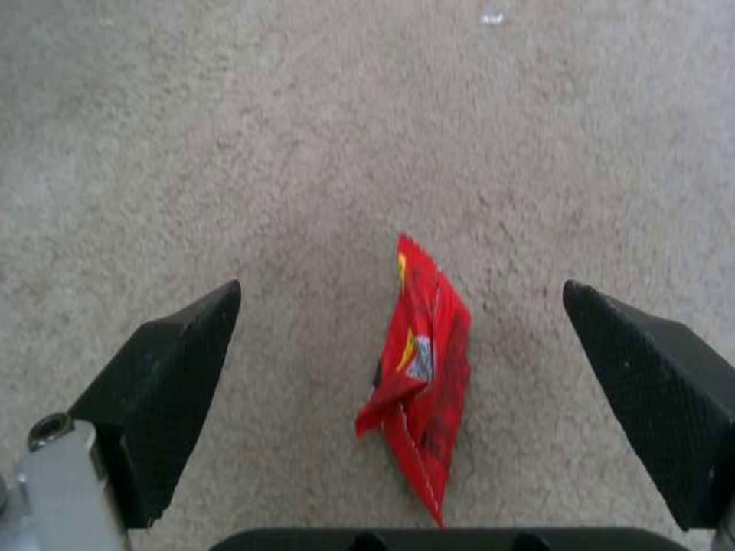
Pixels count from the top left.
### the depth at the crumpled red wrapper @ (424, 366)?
155 mm

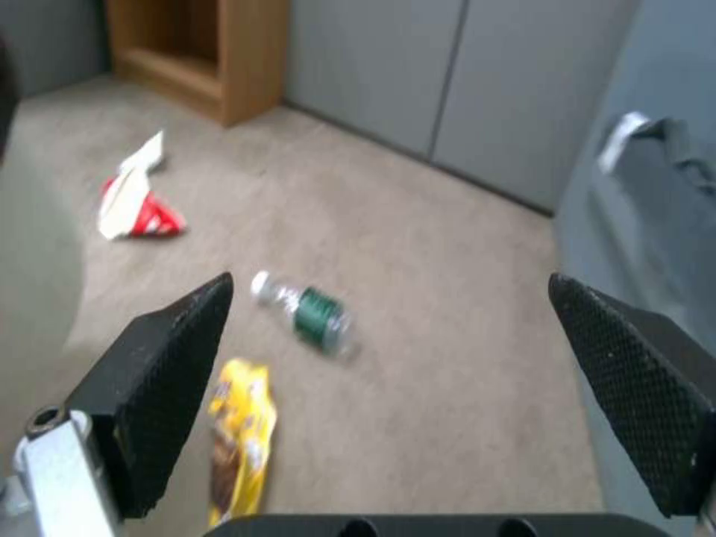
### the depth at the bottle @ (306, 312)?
527 mm

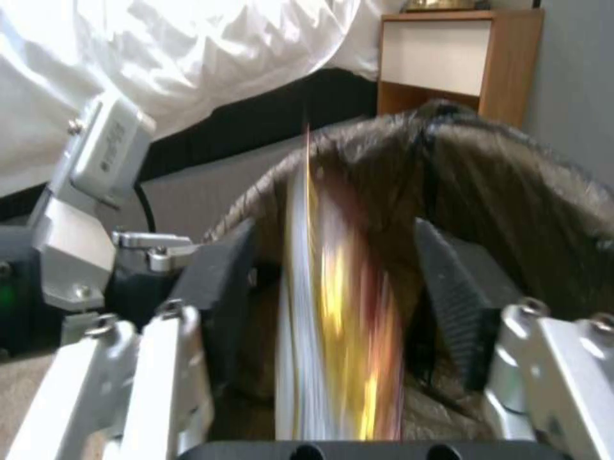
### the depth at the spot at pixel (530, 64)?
947 mm

